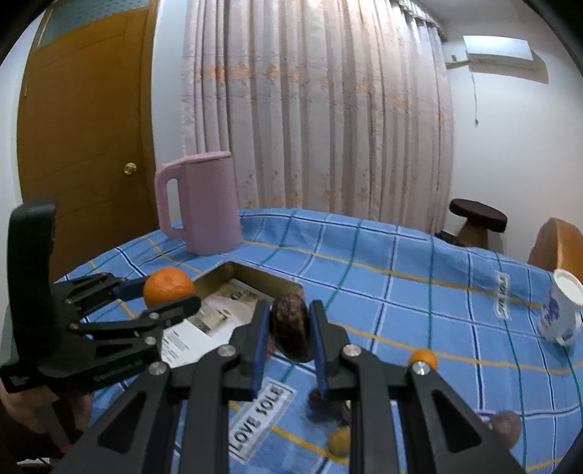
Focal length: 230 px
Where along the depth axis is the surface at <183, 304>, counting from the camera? From the viewpoint of this photo, the surface at <183, 304> is 6.2 in away.
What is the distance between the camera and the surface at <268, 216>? The distance from the camera to the surface at <268, 216> comes out to 21.8 in.
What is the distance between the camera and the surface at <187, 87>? The range from the camera to the surface at <187, 87> is 30.3 in.
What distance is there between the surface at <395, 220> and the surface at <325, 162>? The distance from the surface at <395, 220> to the surface at <325, 162> is 34.5 in.
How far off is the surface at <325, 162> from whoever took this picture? The depth of the surface at <325, 162> is 50.8 in.
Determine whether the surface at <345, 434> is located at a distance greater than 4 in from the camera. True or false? true
